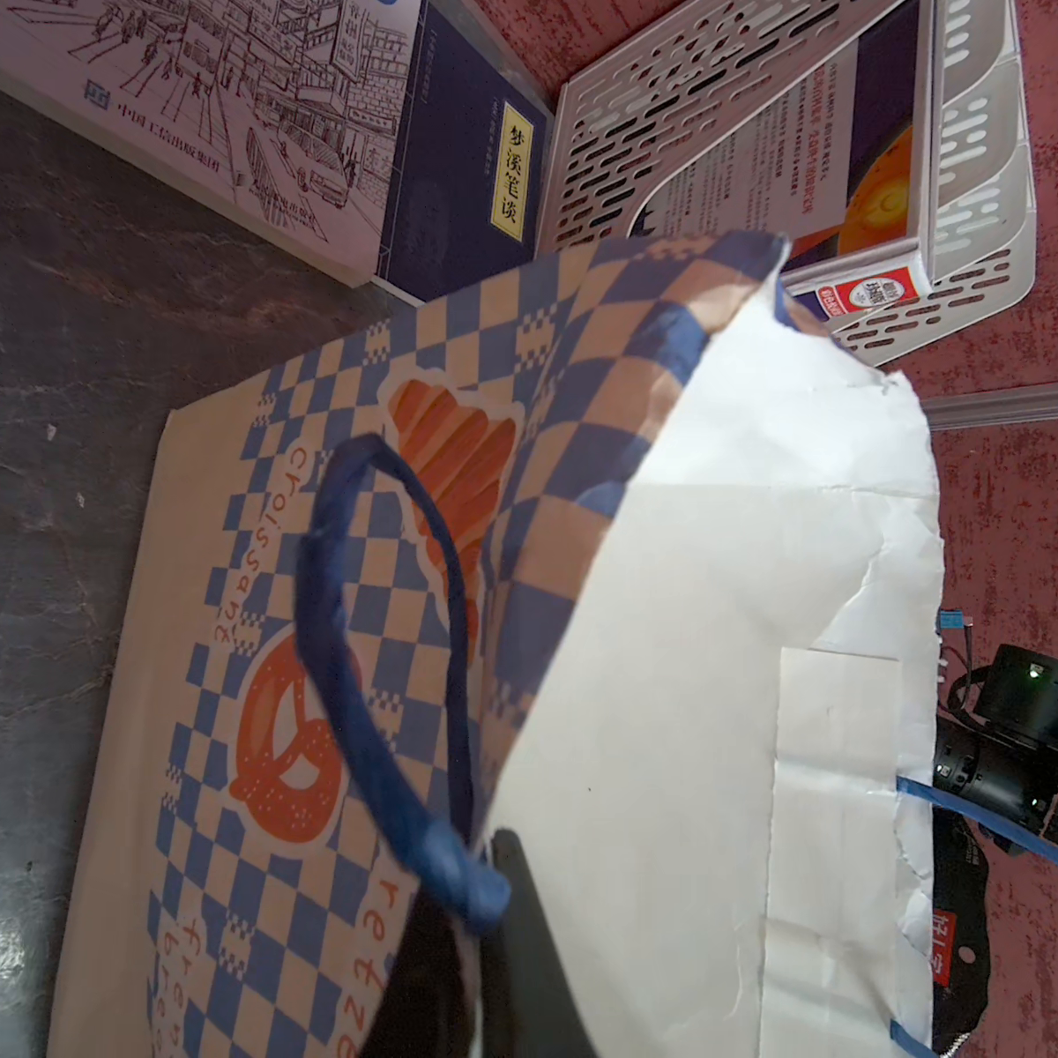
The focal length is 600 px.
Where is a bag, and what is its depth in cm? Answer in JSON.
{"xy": [238, 828], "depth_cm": 17.8}
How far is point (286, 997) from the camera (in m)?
0.150
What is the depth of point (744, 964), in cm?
26.7
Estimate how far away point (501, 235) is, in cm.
43.1
